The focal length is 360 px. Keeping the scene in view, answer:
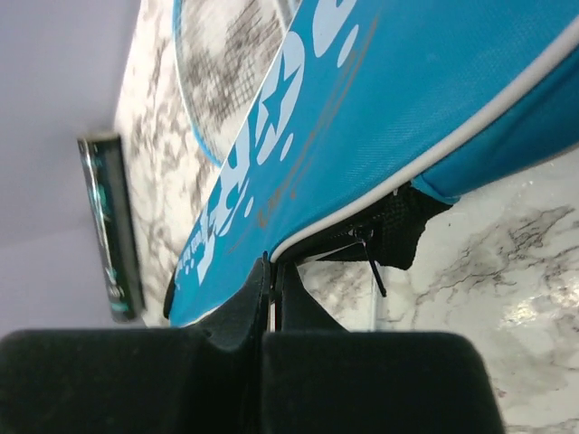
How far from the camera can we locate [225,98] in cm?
40.4

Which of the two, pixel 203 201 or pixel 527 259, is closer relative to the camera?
pixel 527 259

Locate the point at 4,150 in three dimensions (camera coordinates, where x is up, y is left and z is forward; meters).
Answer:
(0.112, 0.470, 0.574)

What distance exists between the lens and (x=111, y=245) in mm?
684

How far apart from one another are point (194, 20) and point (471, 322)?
423 mm

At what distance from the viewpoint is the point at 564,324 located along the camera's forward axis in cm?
22.9

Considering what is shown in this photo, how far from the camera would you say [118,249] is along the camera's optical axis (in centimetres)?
69.4

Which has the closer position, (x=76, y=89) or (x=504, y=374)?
(x=504, y=374)

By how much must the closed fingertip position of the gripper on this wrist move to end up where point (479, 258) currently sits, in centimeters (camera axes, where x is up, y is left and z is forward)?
(-0.9, -14.2, 10.8)

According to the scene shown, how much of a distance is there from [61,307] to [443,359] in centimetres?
93.5

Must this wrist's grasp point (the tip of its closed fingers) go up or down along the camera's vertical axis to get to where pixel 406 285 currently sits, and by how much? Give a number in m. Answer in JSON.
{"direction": "down", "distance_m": 0.038}

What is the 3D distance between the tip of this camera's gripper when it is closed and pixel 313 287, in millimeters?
248

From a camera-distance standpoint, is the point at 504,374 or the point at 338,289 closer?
the point at 504,374

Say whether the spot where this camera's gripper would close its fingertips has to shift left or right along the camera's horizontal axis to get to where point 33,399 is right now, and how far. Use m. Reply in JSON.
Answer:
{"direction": "left", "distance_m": 0.016}

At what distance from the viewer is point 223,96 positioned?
40.6cm

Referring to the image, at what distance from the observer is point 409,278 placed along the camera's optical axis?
30.2 centimetres

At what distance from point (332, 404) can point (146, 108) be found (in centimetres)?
59.8

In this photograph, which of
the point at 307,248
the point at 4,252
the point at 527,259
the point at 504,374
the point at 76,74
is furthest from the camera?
the point at 4,252

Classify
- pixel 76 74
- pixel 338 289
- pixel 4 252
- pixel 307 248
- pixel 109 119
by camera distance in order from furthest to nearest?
pixel 4 252 > pixel 109 119 > pixel 76 74 > pixel 338 289 > pixel 307 248

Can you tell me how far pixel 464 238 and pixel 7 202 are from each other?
796 millimetres

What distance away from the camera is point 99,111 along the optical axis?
617mm

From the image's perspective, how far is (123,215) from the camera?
68.3 cm

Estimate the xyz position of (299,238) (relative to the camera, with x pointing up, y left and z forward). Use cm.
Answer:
(-0.7, -0.3, 13.3)

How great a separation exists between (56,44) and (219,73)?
0.26 m

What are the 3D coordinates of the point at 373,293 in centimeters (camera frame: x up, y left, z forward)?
(-7.0, -7.6, 33.3)

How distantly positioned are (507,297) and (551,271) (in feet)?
0.11

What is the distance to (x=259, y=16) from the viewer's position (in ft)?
1.11
